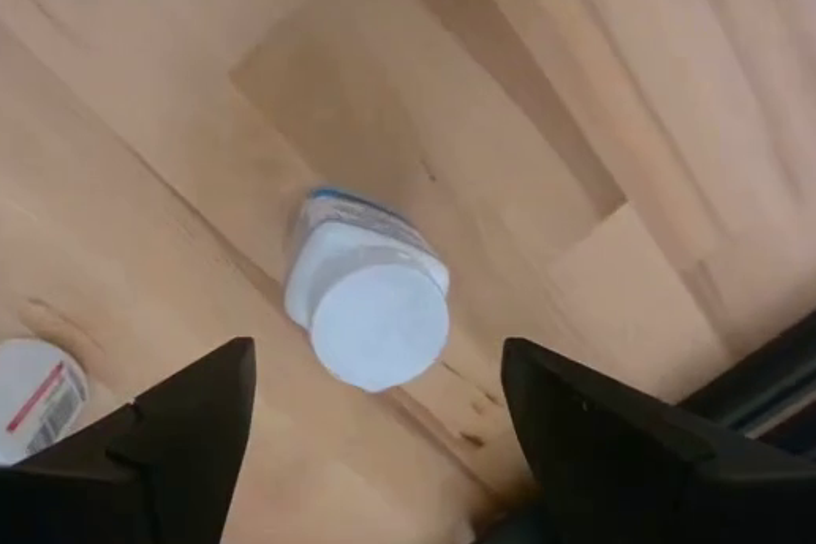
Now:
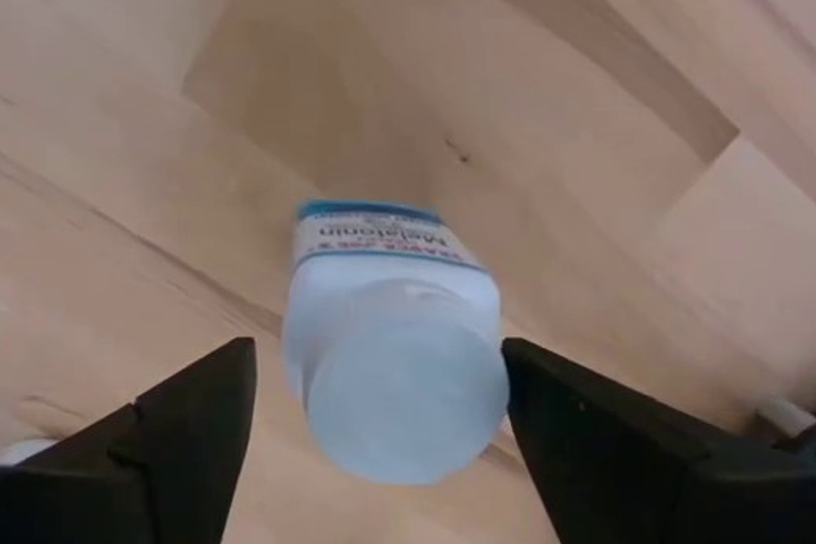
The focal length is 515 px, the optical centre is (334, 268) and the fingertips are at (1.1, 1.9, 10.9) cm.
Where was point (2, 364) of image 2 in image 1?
[18, 266]
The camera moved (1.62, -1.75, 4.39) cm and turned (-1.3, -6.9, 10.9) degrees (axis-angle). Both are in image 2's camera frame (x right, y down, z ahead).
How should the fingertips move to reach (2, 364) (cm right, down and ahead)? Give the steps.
Same point in image 1: (18, 266)
Lens distortion: small
Without the rotation = (18, 266) rotated by (1.3, 6.9, -10.9) degrees = (102, 305)
Disparity in x = 102 − 2 = 100 px
Pixels from centre = 102 − 334 = -232 px
Depth = (focal length × move right − pixels from centre × move ahead) ÷ disparity = (515 × 1.62 − (-232) × 4.39) ÷ 100 = (834.3 − (-1018.48)) ÷ 100 = 1852.78 ÷ 100 = 18.5 cm
Right of the camera ≈ -12.1 cm
Down from the camera ≈ 3.5 cm
From the fingertips = (right, down, depth) − fingertips = (-12.1, 3.5, 18.5) − (1.1, 1.9, 10.9) = (-13.2, 1.6, 7.6) cm
Would closing now pinch that exact spot? no
